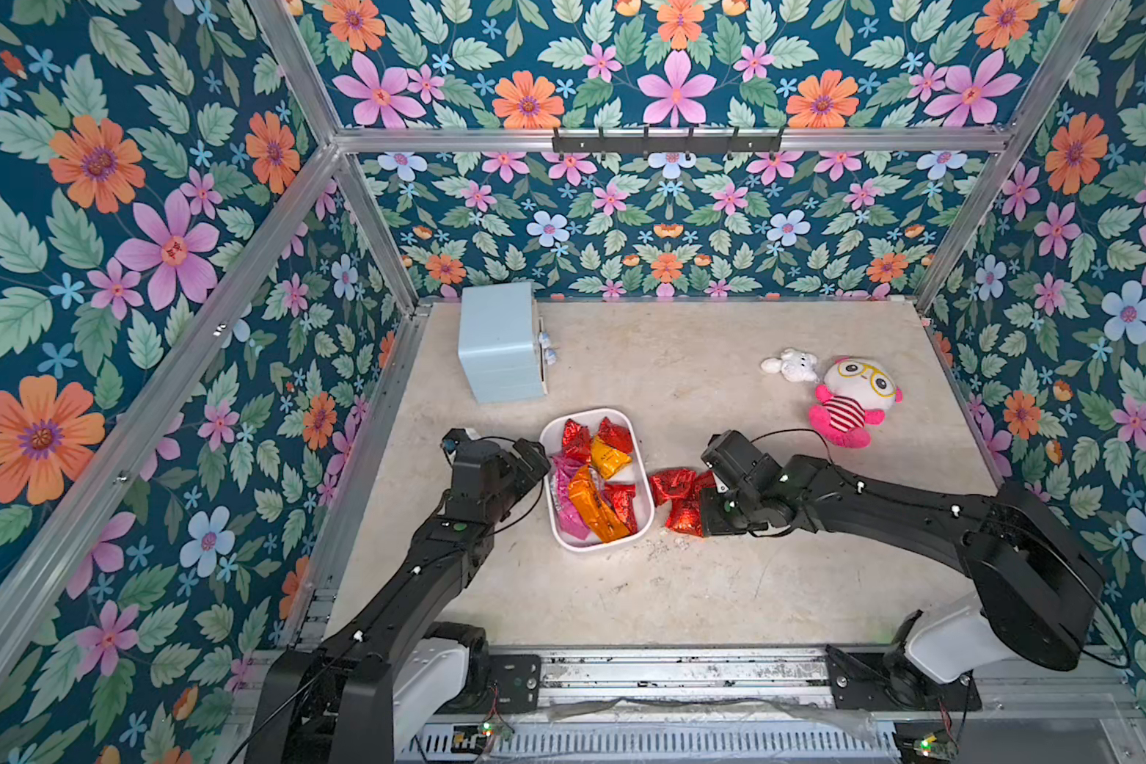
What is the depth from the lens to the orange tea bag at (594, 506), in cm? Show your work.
True span ≈ 12.0 cm
Opposite edges: (573, 474), (615, 539)
Span in pixels = √((615 − 573)² + (539 − 474)²) = 77 px
Focal length ≈ 540 px
Distance = focal length × true span / span in pixels = 540 × 12.0 / 77 = 84.2 cm
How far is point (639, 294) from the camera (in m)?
1.254
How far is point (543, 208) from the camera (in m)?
1.076
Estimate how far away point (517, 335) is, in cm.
94.4
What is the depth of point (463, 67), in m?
0.866
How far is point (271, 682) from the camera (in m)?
0.417
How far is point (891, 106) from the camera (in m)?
0.921
